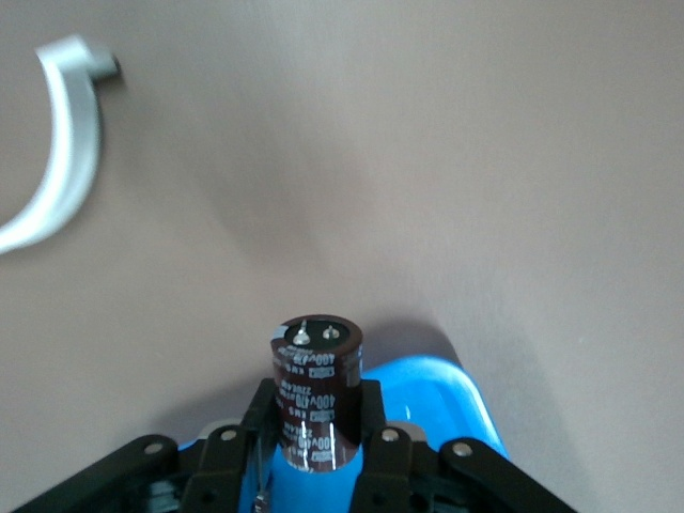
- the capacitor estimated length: 5 centimeters
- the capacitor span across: 3 centimeters
